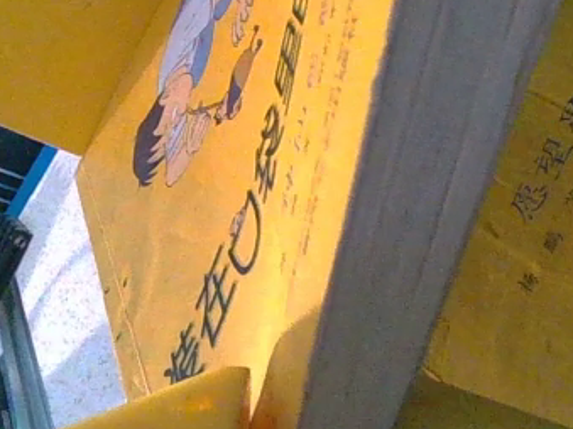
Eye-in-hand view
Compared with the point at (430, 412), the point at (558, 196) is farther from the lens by 4.0 centimetres.
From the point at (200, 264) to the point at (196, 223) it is 1.1 centimetres.
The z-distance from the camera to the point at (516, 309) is 11.7 centimetres.
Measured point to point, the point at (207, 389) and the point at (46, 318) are 58.3 centimetres apart.
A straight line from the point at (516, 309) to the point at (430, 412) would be 4.8 centimetres long.
